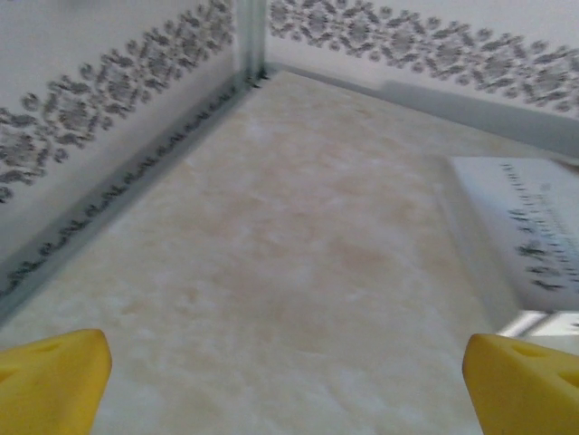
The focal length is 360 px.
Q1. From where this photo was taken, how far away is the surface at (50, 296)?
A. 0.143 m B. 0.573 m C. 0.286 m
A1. C

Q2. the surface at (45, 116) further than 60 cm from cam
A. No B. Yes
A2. A

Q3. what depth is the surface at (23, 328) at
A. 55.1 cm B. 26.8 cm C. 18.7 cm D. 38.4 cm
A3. B

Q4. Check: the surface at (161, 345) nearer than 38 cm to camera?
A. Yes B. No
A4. A

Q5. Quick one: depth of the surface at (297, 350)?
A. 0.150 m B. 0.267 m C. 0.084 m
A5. B

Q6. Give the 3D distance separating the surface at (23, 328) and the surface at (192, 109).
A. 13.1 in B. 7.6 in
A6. A

